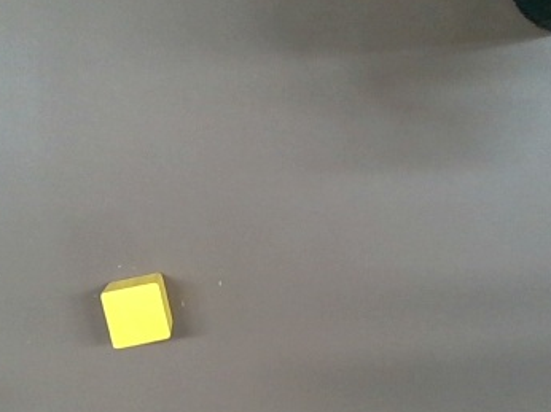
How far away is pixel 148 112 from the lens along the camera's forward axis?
0.533 m

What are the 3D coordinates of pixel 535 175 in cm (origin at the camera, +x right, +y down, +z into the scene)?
(23.0, -2.5, 57.8)

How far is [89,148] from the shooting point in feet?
1.736

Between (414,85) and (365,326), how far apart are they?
0.219 meters

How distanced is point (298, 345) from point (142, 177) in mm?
209

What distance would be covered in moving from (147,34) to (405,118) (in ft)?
0.768

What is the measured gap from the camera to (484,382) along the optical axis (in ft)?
1.928

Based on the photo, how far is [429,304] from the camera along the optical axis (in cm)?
57.6

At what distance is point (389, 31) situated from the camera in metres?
0.553

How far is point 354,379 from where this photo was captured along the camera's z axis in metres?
0.573

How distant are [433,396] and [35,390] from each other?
0.372m

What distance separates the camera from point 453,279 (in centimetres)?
57.6

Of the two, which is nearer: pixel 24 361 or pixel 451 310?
pixel 24 361

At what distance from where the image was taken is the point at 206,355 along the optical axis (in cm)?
55.5

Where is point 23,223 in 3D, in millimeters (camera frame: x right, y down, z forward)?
(-224, 15, 526)

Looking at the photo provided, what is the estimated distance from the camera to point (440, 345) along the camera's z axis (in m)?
0.580

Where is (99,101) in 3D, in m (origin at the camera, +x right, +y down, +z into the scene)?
(-0.152, -0.090, 0.527)

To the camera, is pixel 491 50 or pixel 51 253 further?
pixel 491 50

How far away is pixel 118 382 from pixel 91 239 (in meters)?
0.136

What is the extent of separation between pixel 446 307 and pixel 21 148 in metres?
0.407

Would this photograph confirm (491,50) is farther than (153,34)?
Yes
